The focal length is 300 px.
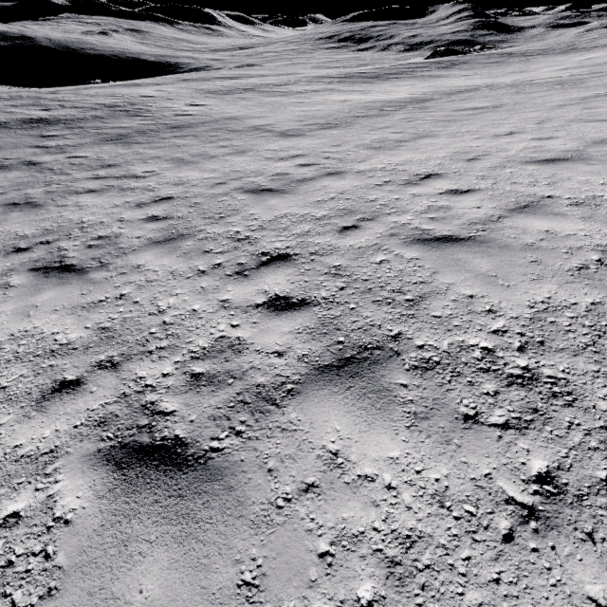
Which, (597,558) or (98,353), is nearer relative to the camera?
(597,558)

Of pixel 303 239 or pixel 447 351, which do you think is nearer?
pixel 447 351

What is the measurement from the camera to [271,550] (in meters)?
1.77

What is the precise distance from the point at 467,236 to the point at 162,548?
4593 millimetres

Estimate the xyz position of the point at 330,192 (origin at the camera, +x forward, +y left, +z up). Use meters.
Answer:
(6.31, -0.56, 2.32)

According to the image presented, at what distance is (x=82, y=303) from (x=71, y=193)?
17.7ft

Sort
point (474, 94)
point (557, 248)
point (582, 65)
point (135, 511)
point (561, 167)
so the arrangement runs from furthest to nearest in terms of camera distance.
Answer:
point (582, 65) > point (474, 94) > point (561, 167) > point (557, 248) > point (135, 511)

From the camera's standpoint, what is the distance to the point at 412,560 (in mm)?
1672

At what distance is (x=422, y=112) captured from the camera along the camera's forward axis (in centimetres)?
1253

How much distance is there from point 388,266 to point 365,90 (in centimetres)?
2288

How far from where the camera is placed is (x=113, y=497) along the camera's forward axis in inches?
82.4

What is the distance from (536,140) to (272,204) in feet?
21.8

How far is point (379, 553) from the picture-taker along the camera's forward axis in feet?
5.60

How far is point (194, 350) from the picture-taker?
10.3 feet

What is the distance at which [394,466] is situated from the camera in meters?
2.05

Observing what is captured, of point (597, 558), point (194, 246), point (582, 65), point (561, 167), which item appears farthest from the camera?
point (582, 65)

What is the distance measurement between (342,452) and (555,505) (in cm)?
126

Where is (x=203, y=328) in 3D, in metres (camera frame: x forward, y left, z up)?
(3.39, 1.12, -0.28)

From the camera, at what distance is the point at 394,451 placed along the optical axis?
6.98 ft

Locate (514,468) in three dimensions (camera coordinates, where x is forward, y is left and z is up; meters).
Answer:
(1.96, -1.36, -1.06)

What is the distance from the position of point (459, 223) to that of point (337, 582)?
4505mm

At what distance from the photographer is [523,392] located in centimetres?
235

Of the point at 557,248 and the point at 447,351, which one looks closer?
the point at 447,351
